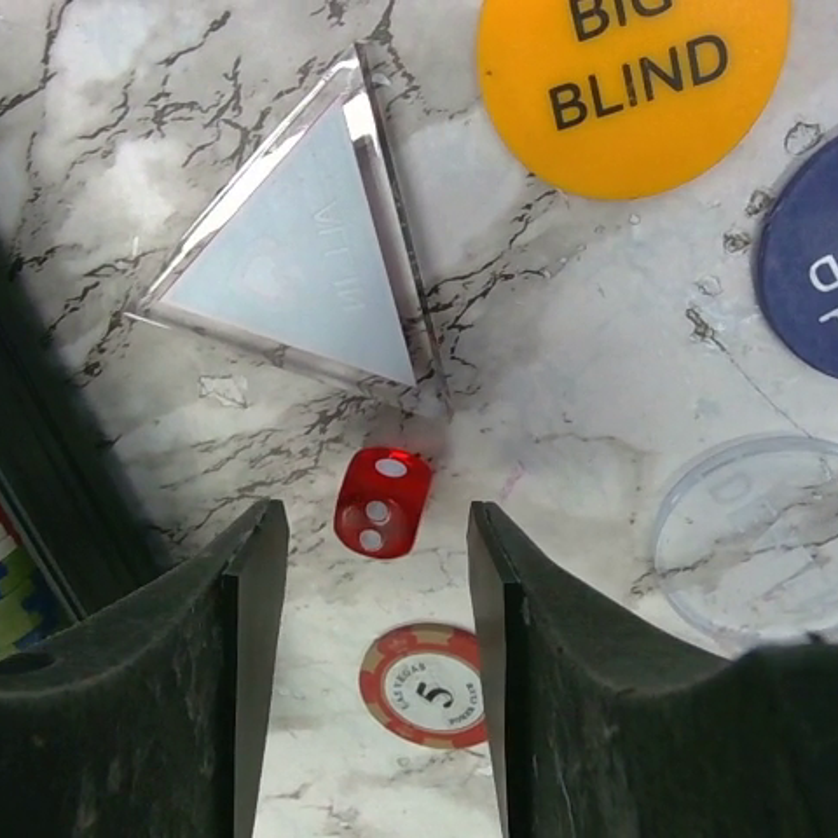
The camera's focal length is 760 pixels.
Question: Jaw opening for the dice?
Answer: 17 millimetres

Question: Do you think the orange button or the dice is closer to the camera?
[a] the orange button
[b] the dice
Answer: [a]

